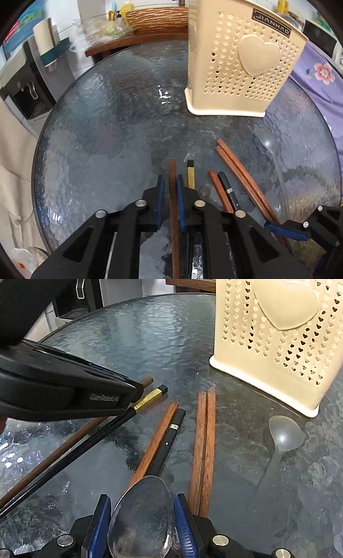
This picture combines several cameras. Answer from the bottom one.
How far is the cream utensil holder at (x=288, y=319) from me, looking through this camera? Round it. Estimated at 15 cm.
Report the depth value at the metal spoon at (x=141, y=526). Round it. Roughly 10 cm from the viewpoint.
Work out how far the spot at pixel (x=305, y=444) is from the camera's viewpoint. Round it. Maybe 17 cm.
